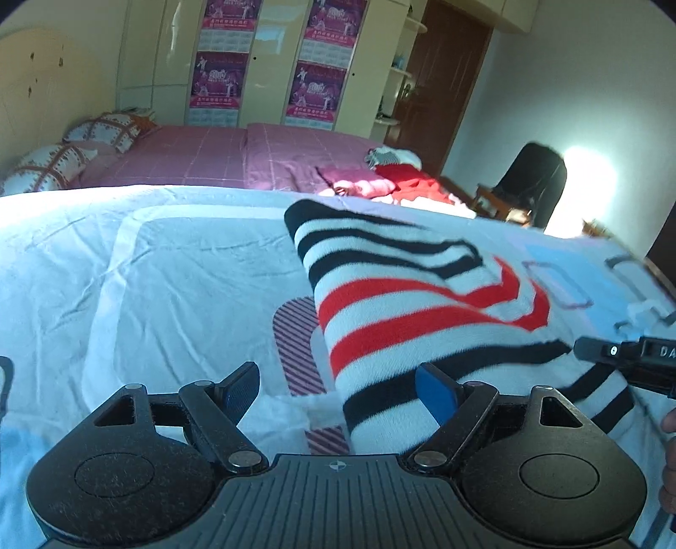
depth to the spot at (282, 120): 7.1 feet.
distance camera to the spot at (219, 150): 4.2 feet.
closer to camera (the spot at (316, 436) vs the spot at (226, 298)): The spot at (316, 436).
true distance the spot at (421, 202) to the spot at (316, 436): 3.7 feet.
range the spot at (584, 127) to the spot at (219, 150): 8.7 feet.
